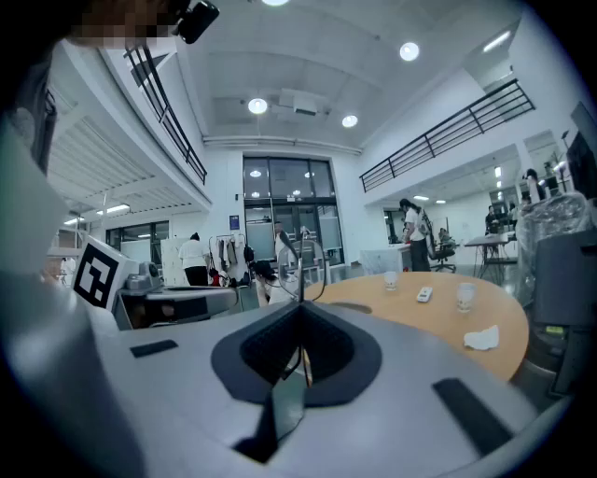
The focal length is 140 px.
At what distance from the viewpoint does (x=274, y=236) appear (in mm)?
4551

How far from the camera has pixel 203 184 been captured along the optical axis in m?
3.806

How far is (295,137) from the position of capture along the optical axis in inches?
172.04

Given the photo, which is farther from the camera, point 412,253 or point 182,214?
point 182,214

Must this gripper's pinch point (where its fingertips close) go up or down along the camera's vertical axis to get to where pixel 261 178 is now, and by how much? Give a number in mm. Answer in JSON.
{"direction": "up", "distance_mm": 1935}

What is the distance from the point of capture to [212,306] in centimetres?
13.0

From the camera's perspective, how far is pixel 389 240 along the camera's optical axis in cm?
506.8

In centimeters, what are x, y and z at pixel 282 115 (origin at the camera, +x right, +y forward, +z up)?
(-54.6, 357.9, 363.5)

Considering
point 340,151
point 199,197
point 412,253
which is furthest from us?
point 340,151

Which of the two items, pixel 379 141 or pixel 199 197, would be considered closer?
pixel 199 197

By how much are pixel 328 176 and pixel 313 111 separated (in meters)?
2.552

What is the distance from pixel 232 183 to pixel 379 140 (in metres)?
5.135

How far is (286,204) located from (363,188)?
3043mm

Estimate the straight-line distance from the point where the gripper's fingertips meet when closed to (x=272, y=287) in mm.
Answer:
1367

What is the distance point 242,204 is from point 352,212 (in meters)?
3.775

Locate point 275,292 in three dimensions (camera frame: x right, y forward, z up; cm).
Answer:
(-23.8, 130.7, -58.5)

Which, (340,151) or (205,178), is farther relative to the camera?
(340,151)

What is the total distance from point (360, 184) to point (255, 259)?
15.539 ft

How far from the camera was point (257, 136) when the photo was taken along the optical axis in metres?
3.987

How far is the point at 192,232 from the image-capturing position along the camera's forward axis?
369.1cm

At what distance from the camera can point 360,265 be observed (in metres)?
4.611

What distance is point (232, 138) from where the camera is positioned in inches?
148.34

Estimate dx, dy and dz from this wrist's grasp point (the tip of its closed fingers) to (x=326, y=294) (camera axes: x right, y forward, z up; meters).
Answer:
(0.164, 0.661, -0.303)

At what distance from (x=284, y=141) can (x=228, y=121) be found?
2.020m

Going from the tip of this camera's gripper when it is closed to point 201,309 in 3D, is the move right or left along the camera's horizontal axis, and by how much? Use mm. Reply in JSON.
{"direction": "left", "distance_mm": 98}

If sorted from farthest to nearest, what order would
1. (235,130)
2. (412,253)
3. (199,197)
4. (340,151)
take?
(340,151)
(235,130)
(199,197)
(412,253)

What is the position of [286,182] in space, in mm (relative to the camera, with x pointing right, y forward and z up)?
(-464, 4837, 1803)
